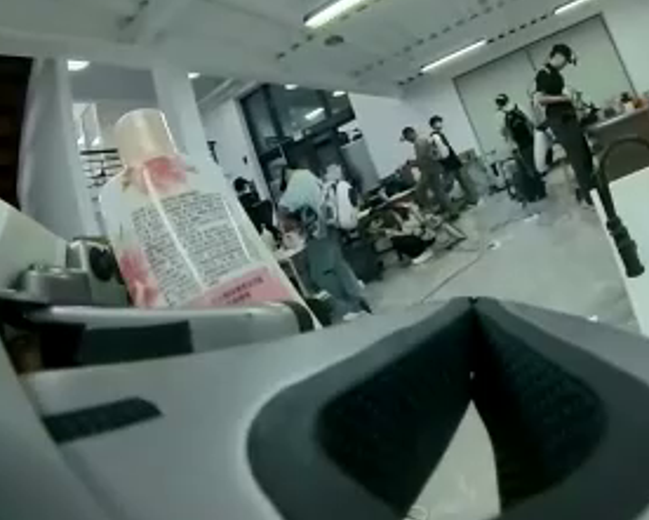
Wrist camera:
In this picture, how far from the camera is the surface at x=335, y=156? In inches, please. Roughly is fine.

Looks like 211 inches.

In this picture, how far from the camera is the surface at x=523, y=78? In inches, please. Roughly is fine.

Looks like 162 inches.

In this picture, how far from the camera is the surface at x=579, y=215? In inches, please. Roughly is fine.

Looks like 113 inches.

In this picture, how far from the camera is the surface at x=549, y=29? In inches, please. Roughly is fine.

Looks like 144 inches.

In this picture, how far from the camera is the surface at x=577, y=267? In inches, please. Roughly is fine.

Looks like 82 inches.

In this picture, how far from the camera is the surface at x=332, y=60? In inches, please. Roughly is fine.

Looks like 182 inches.

